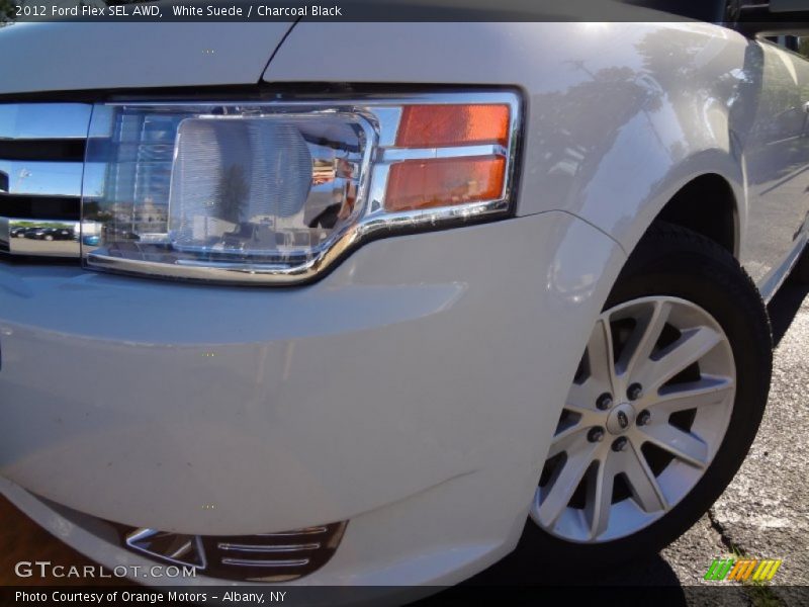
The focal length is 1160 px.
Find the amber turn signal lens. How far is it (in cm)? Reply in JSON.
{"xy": [444, 182], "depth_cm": 119.2}
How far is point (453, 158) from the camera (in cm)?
119.6
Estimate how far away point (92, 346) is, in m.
1.173
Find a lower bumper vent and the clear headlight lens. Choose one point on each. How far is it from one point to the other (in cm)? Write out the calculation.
Lower bumper vent: at (242, 552), depth ≈ 126.9 cm
Clear headlight lens: at (284, 181), depth ≈ 118.5 cm
Difference in the image plane ≈ 40.1 cm
Depth difference = 126.9 - 118.5 = 8.4 cm
Straight-line distance = √(difference in the image plane² + depth difference²) = √(40.1² + 8.4²) = 41.0 cm
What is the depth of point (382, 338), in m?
1.158
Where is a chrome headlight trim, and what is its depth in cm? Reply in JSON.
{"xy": [370, 185], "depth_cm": 117.9}
